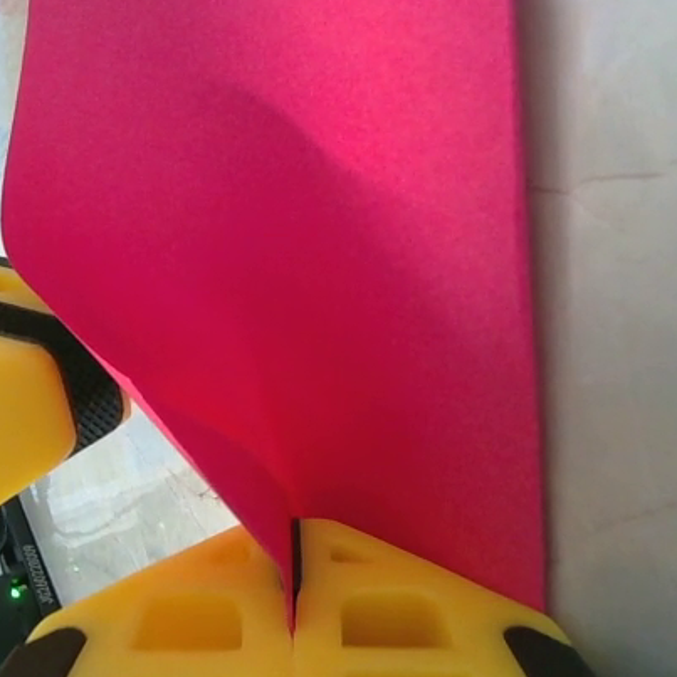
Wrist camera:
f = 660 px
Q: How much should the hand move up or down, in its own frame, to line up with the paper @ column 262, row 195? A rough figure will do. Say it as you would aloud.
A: Up by forty-seven millimetres.
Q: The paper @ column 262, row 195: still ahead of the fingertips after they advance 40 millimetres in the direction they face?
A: Nope.
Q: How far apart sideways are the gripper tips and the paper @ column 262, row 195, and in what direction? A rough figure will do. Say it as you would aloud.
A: Left by four millimetres.
